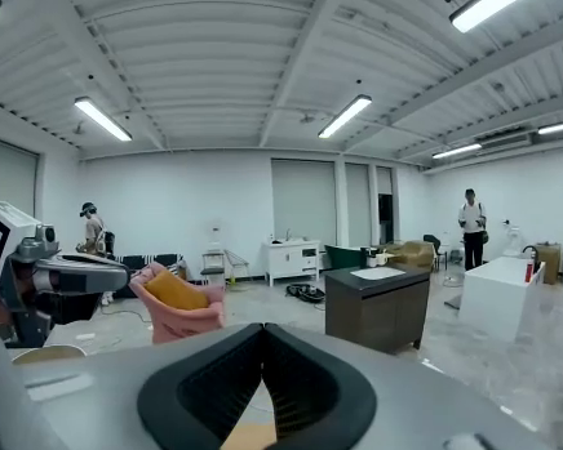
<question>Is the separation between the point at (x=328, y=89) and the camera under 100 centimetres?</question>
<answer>Nope</answer>
